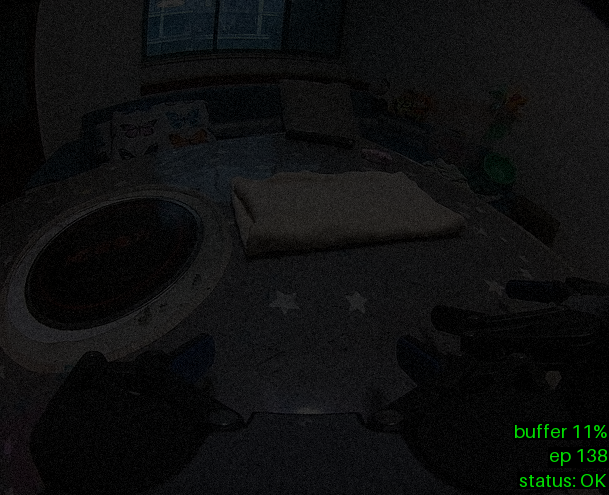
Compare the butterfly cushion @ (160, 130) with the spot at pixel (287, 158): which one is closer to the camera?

the spot at pixel (287, 158)

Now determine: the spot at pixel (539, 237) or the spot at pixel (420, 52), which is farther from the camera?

the spot at pixel (420, 52)

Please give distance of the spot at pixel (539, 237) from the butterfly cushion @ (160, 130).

2.26 metres

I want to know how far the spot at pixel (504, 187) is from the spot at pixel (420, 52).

1.31 metres

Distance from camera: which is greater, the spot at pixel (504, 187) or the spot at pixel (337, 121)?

the spot at pixel (337, 121)

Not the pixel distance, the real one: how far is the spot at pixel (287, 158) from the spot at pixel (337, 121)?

1.67 metres

